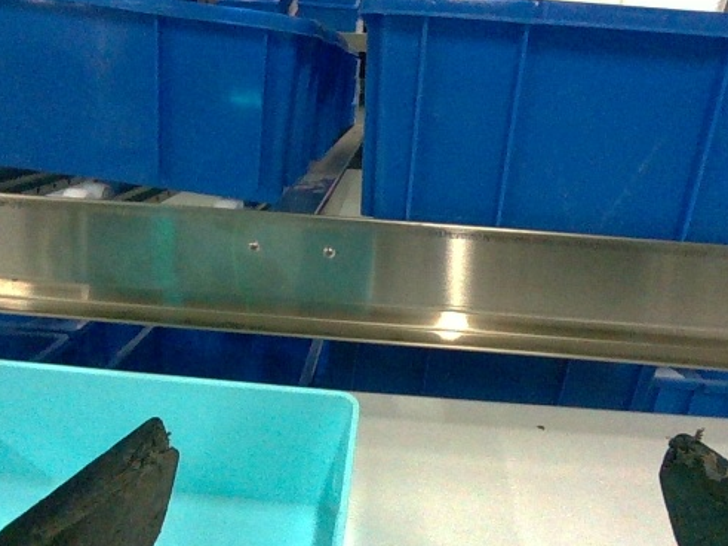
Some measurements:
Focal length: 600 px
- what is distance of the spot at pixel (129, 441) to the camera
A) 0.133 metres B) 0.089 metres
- B)
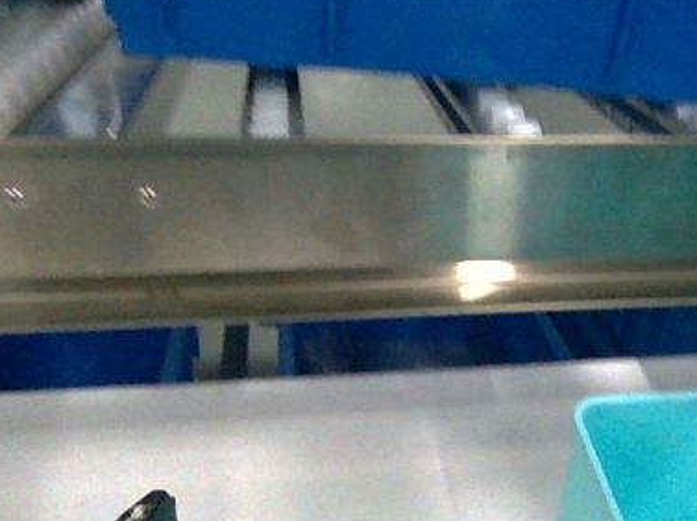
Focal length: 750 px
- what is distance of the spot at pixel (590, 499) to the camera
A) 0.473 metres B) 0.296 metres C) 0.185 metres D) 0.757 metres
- B)
